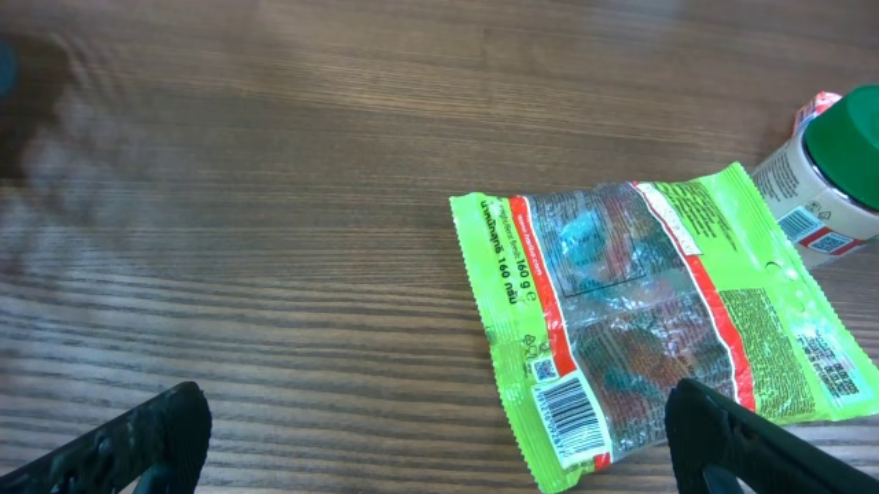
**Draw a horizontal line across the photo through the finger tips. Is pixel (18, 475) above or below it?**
below

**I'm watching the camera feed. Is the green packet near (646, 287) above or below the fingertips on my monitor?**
above

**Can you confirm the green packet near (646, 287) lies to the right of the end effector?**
yes

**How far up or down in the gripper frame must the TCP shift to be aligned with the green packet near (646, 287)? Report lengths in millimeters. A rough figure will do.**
37 mm down

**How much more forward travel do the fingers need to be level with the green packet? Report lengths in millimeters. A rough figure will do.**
111 mm

